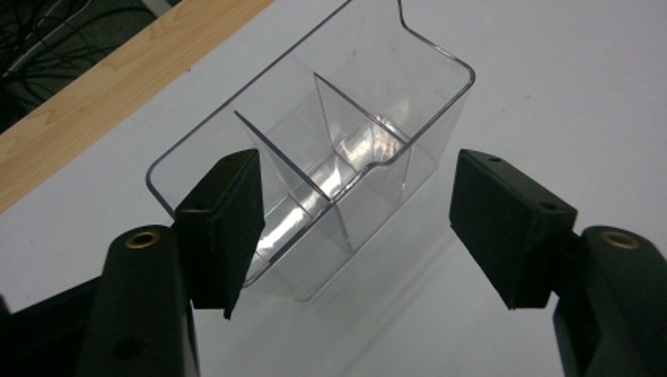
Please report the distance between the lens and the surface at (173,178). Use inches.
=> 5.5 in
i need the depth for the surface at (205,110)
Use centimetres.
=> 27.2 cm
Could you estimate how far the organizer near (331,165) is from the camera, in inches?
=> 9.4 in
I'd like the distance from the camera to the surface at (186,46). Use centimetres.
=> 32.4 cm
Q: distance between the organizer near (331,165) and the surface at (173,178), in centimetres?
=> 11.8 cm
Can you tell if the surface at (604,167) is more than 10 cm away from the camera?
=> yes
